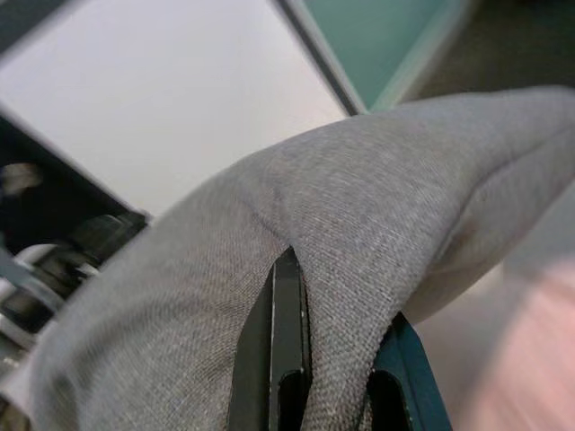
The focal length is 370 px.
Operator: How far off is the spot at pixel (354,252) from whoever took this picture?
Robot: 79 millimeters.
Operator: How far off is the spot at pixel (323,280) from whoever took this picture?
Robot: 77 millimeters.
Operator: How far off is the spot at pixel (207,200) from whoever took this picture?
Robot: 152 millimeters.
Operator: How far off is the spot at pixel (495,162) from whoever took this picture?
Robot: 116 millimeters.
